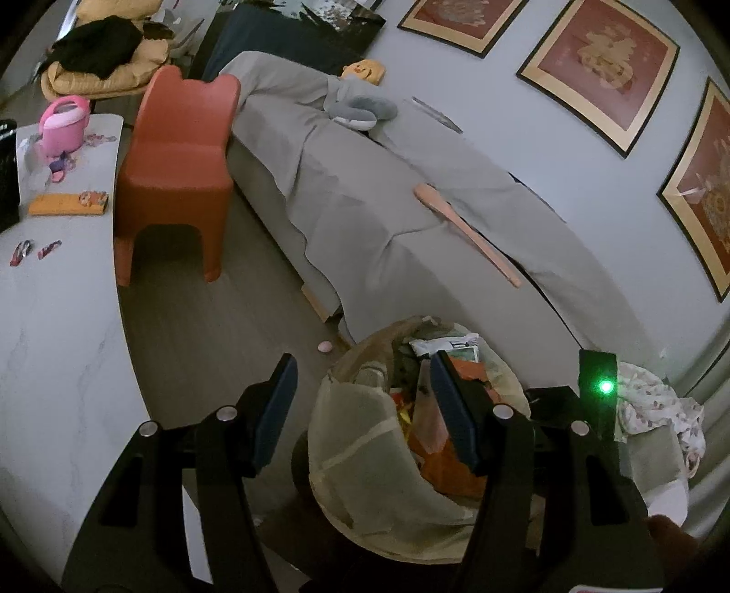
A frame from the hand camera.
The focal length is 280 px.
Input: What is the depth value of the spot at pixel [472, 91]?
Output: roughly 1.147 m
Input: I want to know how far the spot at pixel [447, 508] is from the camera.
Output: roughly 0.149 m
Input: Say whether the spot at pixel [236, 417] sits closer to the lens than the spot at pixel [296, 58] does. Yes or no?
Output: yes
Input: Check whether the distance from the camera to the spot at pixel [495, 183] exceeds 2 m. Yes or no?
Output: no
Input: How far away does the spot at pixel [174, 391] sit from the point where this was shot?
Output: roughly 0.519 m
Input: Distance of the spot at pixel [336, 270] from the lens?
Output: roughly 0.759 m
